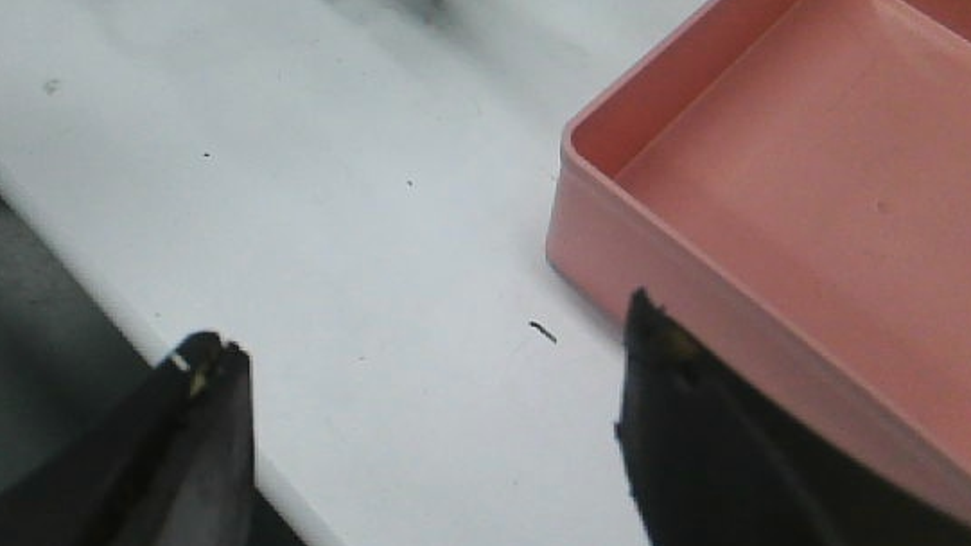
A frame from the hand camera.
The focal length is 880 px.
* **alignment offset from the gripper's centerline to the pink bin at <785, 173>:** right: 7.5 inches, down: 4.2 inches
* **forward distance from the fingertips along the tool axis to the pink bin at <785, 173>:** 13.5 inches
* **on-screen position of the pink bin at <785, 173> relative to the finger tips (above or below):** above
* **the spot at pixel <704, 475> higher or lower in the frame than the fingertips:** lower
